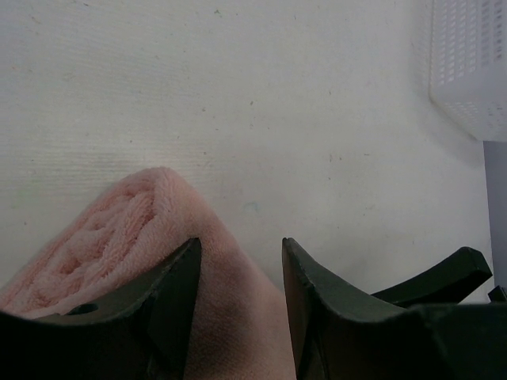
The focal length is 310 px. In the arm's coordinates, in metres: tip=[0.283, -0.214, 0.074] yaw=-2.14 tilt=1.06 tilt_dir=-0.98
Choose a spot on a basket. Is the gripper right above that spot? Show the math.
Basket: pixel (469, 65)
Where the gripper would land: (226, 241)
Gap right in the image ≈ 0.358 m
Gap up in the image ≈ 0.211 m
Image right, in the arm's axes = (cos(yaw), sin(yaw)) = (cos(-2.14), sin(-2.14)) = (-0.539, -0.842)
Image up, in the arm's axes = (-sin(yaw), cos(yaw)) = (0.842, -0.539)
Move = gap right * image right + gap up * image up = 0.358 * (-0.539, -0.842) + 0.211 * (0.842, -0.539) = (-0.015, -0.415) m
New position = tip + move = (0.283, -0.214) + (-0.015, -0.415) = (0.268, -0.629) m
Length of the move = sqrt((-0.015)^2 + (-0.415)^2) = 0.415 m
Lined up (within 0.02 m)? 0.415 >= 0.02, so no
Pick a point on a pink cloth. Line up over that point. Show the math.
Pink cloth: pixel (152, 211)
Where the gripper would land: (226, 241)
Gap right in the image ≈ -0.038 m
Gap up in the image ≈ 0.015 m
Image right, in the arm's axes = (cos(yaw), sin(yaw)) = (cos(-2.14), sin(-2.14)) = (-0.539, -0.842)
Image up, in the arm's axes = (-sin(yaw), cos(yaw)) = (0.842, -0.539)
Move = gap right * image right + gap up * image up = -0.038 * (-0.539, -0.842) + 0.015 * (0.842, -0.539) = (0.033, 0.024) m
New position = tip + move = (0.283, -0.214) + (0.033, 0.024) = (0.316, -0.190) m
Length of the move = sqrt(0.033^2 + 0.024^2) = 0.041 m
Lined up before moving (within 0.02 m)? 0.041 >= 0.02, so no
